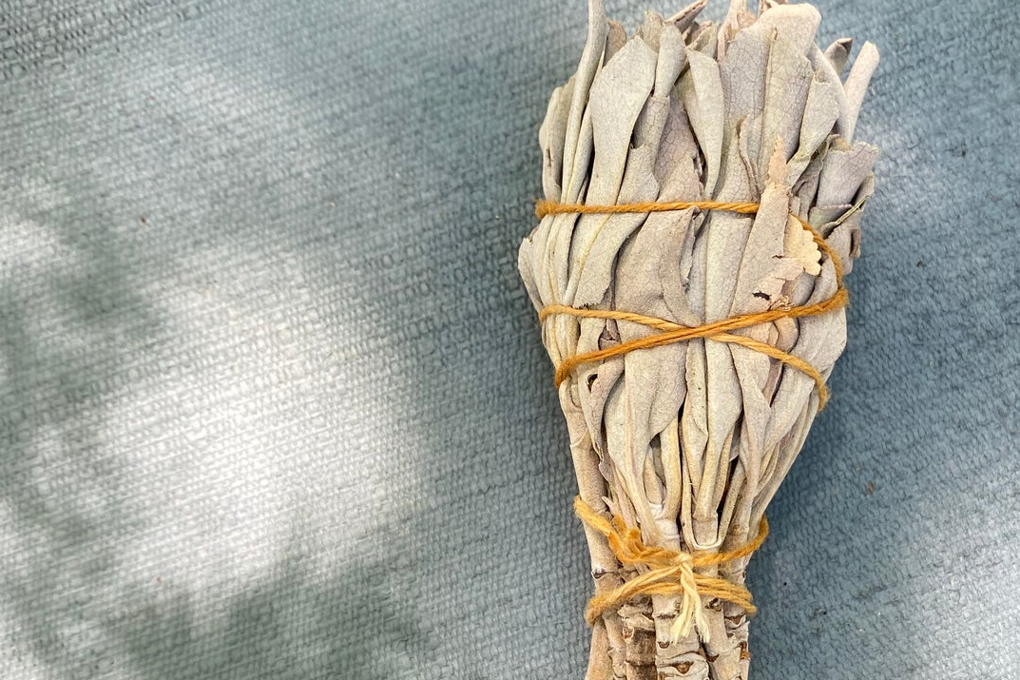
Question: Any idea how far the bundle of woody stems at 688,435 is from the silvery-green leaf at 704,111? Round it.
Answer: Approximately 4 cm.

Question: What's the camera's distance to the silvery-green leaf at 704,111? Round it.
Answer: The silvery-green leaf at 704,111 sits about 19 cm away.

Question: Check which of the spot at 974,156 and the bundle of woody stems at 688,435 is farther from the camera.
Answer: It would be the spot at 974,156.

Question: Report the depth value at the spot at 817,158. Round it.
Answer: I'd say 19 cm.

